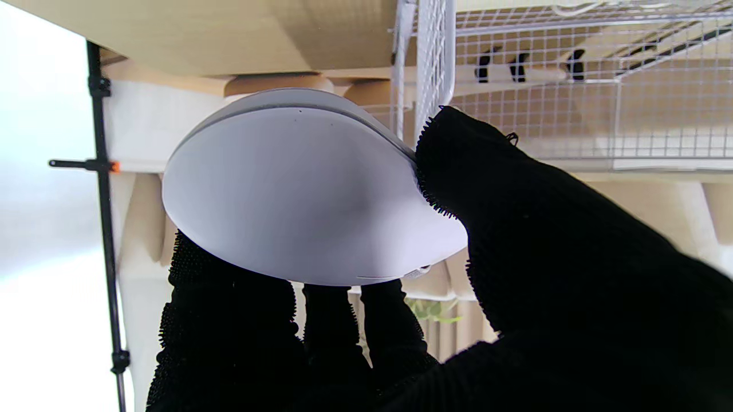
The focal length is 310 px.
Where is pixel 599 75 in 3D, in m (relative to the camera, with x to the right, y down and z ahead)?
(0.378, -0.206, 0.480)

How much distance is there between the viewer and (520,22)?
0.340 m

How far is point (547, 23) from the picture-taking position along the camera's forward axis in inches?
13.05

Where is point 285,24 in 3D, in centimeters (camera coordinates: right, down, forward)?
(-8.4, -22.0, 37.4)

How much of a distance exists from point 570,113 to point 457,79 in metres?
0.185

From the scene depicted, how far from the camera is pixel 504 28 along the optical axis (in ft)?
1.078

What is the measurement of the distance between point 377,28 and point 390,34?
1.03 inches

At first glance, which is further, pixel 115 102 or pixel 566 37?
pixel 115 102

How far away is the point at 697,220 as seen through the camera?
1.681ft

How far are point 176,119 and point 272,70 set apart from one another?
0.748ft

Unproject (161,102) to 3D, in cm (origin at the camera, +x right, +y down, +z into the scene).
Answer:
(-38.2, -20.6, 61.1)

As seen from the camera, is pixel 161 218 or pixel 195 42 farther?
pixel 161 218

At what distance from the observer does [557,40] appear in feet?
1.308

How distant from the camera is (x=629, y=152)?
48.9 centimetres

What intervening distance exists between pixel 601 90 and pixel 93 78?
2.931 feet

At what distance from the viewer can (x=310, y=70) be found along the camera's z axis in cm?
55.1

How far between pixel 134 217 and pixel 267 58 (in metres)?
0.438

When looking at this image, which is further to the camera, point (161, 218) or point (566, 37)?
point (161, 218)

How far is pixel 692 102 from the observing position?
1.559 ft

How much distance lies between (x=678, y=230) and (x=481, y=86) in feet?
1.344

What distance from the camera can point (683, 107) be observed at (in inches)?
18.72
